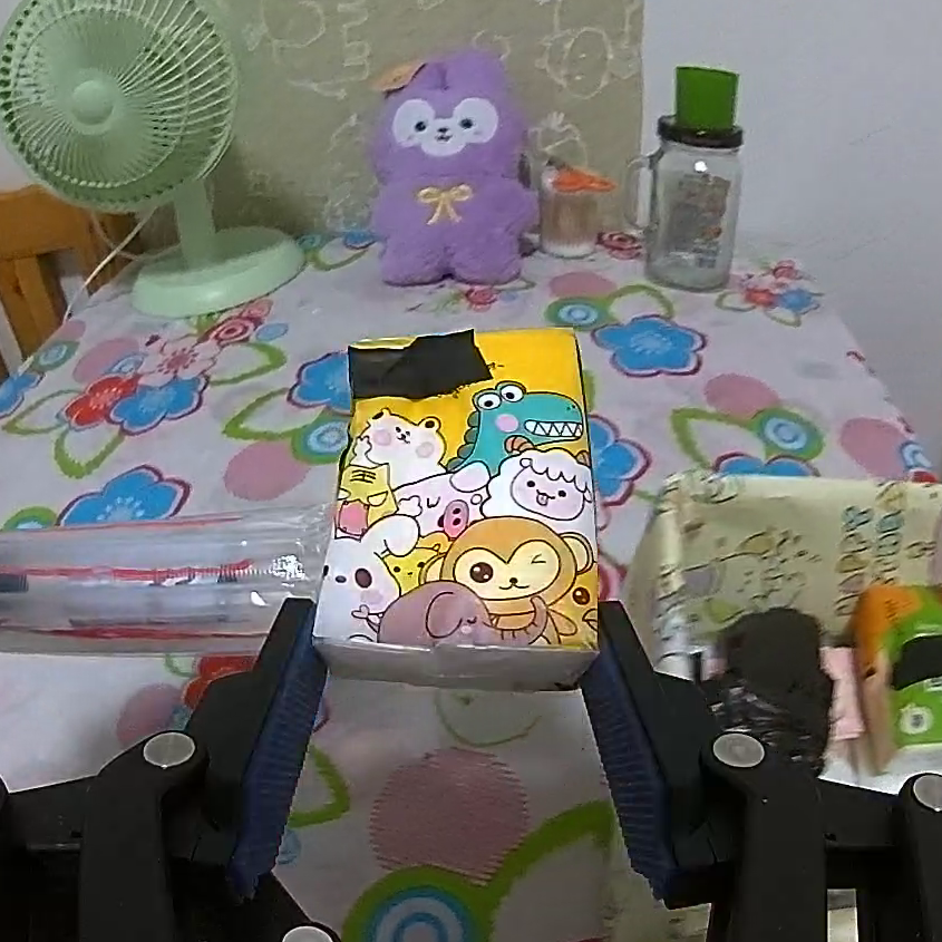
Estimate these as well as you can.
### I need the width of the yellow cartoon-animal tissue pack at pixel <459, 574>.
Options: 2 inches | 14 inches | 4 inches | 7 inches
2 inches

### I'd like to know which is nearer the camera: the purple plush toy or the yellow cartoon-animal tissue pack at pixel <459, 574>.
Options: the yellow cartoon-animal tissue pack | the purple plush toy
the yellow cartoon-animal tissue pack

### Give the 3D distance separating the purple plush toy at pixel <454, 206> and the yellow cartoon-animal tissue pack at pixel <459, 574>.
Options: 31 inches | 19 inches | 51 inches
19 inches

